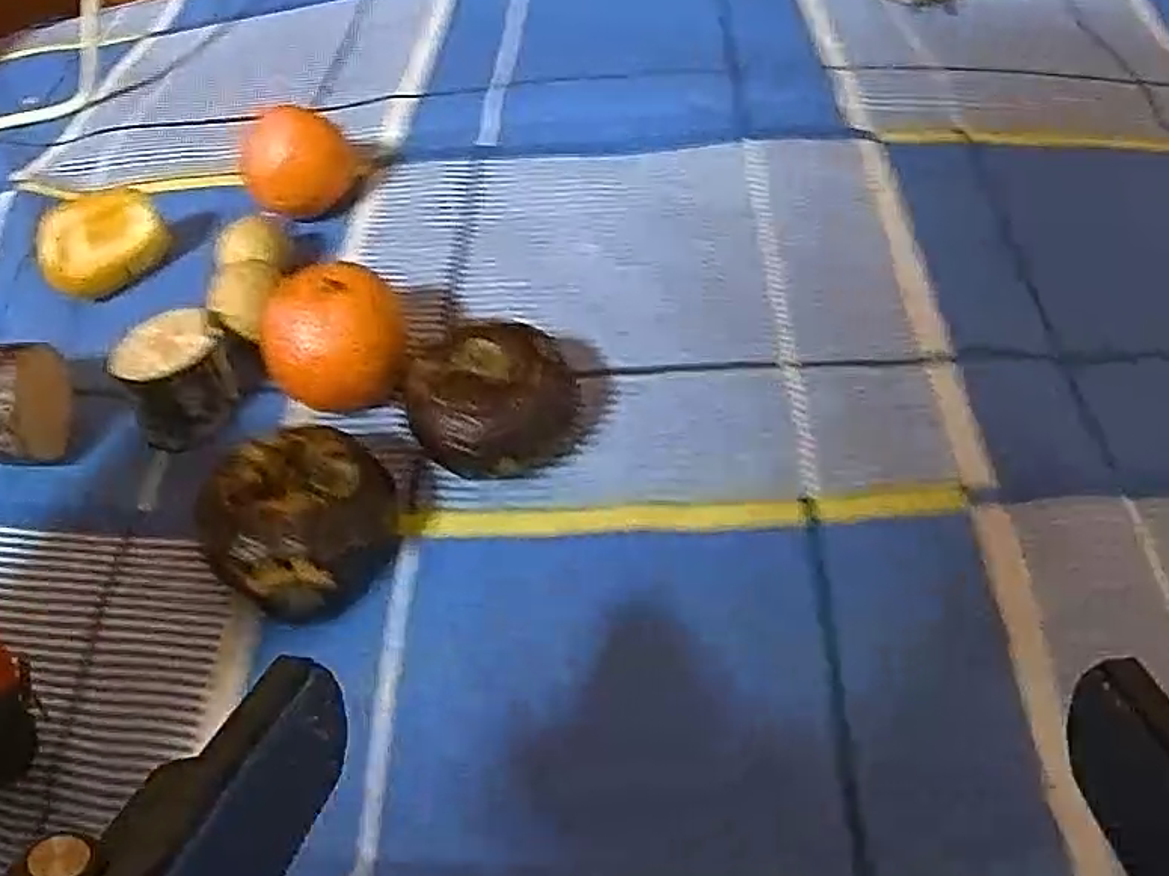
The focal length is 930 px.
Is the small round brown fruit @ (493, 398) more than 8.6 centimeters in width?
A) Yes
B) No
B

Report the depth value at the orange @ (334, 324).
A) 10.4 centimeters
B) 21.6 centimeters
B

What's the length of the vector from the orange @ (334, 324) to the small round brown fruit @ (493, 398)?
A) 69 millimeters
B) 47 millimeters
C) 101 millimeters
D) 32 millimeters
B

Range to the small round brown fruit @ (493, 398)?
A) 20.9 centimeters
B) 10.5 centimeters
A

